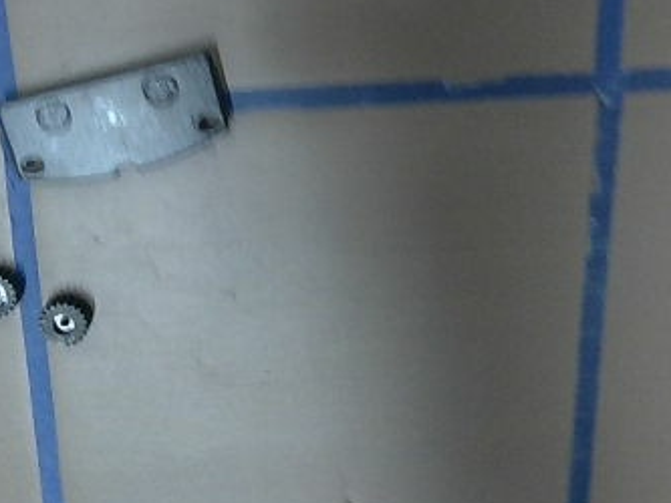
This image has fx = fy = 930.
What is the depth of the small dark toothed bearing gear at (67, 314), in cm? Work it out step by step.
Physical size ~ 2.1 cm
Edges: (60, 341), (73, 294)
Apparent size = sqrt((73 - 60)**2 + (341 - 294)**2) = 49 px
Depth = focal length * physical size / apparent size = 930 * 2.1 / 49 = 39.9 cm
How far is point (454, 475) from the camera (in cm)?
42.3
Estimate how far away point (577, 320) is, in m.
0.398
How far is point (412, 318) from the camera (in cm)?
40.2
